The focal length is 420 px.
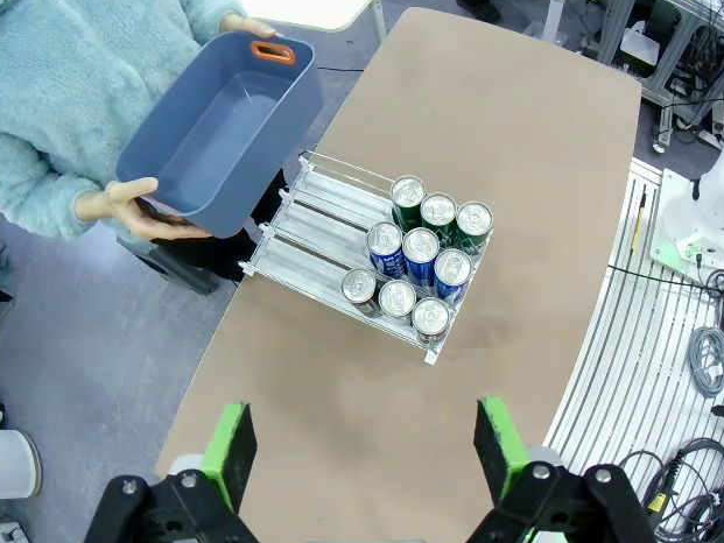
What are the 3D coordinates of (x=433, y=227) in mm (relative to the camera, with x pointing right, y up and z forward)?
(103, 64, 601)

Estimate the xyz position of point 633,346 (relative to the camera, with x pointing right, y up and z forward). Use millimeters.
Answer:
(559, -153, 730)

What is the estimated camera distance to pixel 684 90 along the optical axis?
1436 millimetres

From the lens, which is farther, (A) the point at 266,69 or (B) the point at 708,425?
(B) the point at 708,425

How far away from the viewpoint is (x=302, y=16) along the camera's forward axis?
950 mm

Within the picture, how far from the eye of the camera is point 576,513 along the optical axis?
8.5 centimetres

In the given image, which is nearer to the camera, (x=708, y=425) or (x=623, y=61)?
(x=708, y=425)

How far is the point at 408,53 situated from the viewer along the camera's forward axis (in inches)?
33.46

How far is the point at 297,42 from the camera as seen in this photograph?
54.0 centimetres

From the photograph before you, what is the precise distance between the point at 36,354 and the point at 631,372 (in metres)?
2.60

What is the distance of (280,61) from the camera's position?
57.9 cm

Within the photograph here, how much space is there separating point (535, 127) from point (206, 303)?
1466 mm

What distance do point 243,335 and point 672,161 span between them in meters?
2.00

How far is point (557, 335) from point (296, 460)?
48.5 centimetres

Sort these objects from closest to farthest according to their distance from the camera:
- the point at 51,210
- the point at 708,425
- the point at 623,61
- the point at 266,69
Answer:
1. the point at 51,210
2. the point at 266,69
3. the point at 708,425
4. the point at 623,61

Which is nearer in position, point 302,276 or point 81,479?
point 302,276

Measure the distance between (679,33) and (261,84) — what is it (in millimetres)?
1709

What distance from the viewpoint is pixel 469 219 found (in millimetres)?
572

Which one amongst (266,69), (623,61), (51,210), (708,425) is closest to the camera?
(51,210)

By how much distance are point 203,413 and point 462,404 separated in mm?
457

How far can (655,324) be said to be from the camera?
732 mm

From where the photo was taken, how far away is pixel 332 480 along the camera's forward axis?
2.078 feet

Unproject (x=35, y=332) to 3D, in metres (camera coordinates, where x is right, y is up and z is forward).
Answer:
(-1.841, -0.337, 1.840)
